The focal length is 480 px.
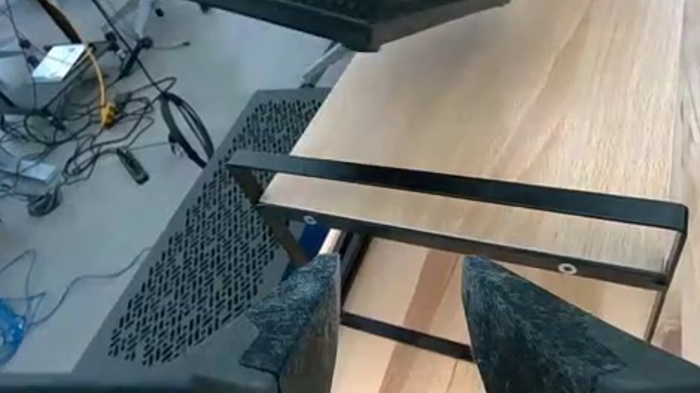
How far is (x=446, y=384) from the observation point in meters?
0.32

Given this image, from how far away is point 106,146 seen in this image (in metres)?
2.09

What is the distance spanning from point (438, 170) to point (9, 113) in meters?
2.73

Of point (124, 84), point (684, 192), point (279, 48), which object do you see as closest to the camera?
point (684, 192)

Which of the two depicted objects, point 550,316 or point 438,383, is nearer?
point 550,316

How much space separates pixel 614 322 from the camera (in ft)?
1.02

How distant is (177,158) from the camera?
1.86 metres

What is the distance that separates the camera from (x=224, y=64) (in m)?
2.29

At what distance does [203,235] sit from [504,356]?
2.195 ft

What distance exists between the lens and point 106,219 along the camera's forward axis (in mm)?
1751

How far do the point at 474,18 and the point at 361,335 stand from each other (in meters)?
0.24

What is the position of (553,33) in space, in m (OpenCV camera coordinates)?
(0.123, -0.099, 0.288)

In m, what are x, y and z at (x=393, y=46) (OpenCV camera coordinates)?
(0.030, -0.103, 0.331)

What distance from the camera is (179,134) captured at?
157.7 centimetres

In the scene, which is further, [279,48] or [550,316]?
[279,48]

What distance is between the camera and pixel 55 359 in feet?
4.57

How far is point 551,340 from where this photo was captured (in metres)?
0.07

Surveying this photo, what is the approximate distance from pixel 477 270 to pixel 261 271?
55.7cm

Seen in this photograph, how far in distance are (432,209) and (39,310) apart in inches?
67.45

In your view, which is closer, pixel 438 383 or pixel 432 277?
pixel 438 383

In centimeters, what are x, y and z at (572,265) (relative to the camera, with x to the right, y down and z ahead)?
(9.1, 2.8, 19.4)

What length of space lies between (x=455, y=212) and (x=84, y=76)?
2767 mm

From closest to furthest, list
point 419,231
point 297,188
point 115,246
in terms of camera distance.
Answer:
point 419,231 < point 297,188 < point 115,246
